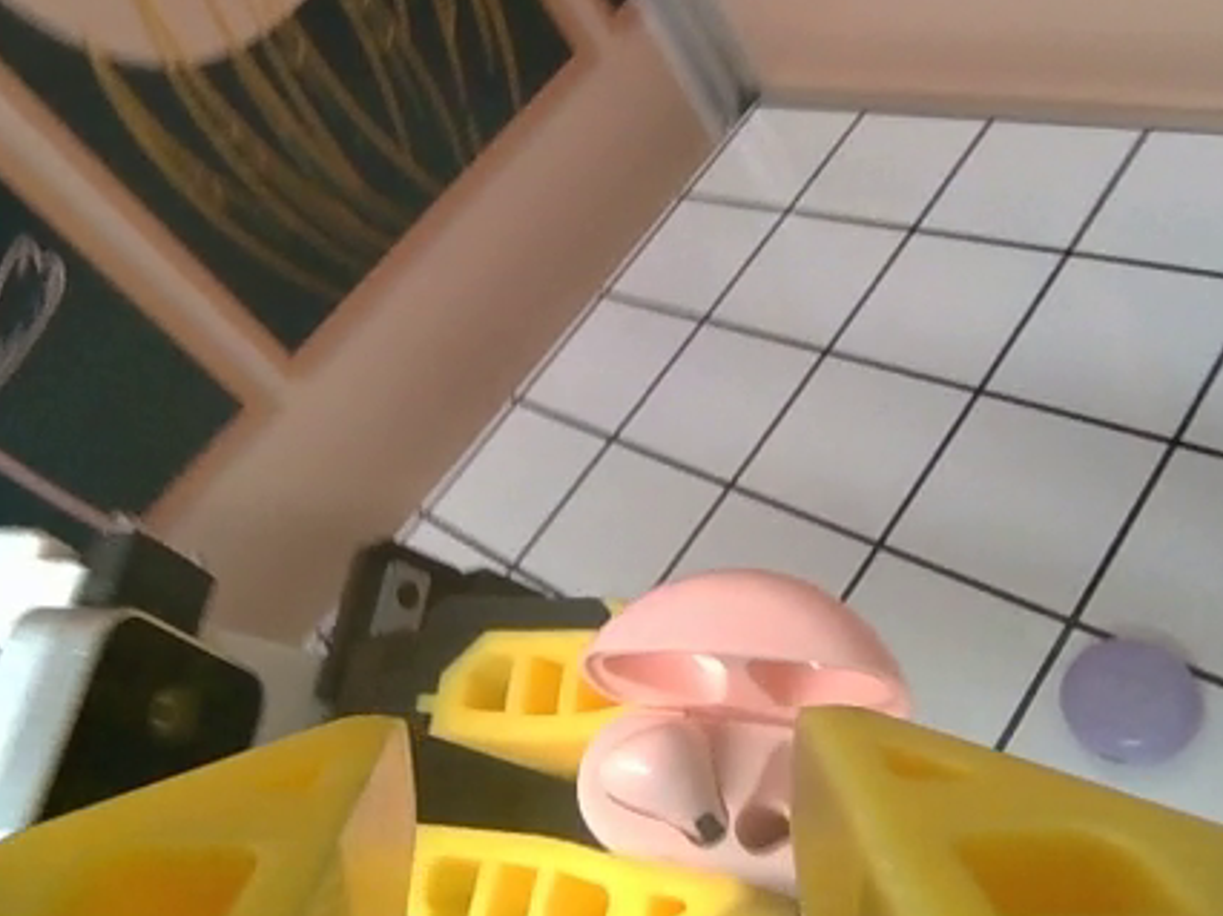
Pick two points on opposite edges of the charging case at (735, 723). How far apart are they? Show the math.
Real size ≈ 4.2 cm
Edges: (700, 867), (773, 574)
Apparent size = √((773 - 700)² + (867 - 574)²) = 302 px
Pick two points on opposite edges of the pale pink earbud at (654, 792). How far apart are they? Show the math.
Real size ≈ 1.5 cm
Edges: (615, 803), (714, 776)
Apparent size = √((714 - 615)² + (803 - 776)²) = 103 px
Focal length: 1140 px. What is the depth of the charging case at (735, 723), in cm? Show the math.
Distance from the camera = focal length · real size / apparent size = 1140 · 4.2 / 302 = 15.9 cm
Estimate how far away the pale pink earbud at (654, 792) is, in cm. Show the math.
Distance from the camera = focal length · real size / apparent size = 1140 · 1.5 / 103 = 16.6 cm
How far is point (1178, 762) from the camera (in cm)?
42.3
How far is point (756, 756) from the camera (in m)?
0.161
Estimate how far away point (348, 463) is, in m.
0.789
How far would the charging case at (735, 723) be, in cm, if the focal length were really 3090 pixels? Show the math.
Distance from the camera = focal length · real size / apparent size = 3090 · 4.2 / 302 = 43.0 cm
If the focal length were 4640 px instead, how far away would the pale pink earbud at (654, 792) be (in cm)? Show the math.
Distance from the camera = focal length · real size / apparent size = 4640 · 1.5 / 103 = 67.6 cm
